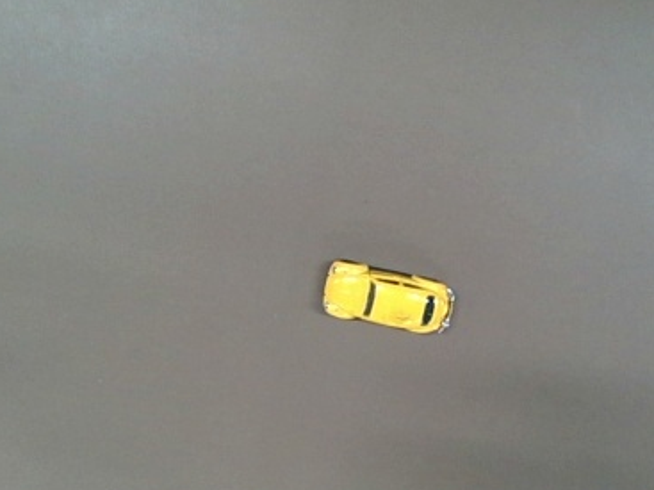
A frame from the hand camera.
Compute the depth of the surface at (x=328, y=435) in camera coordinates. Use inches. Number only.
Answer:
24.3
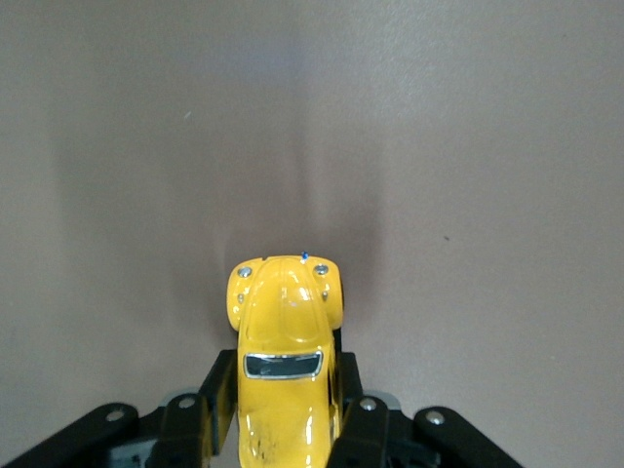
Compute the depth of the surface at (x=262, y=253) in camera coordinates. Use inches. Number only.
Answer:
6.6
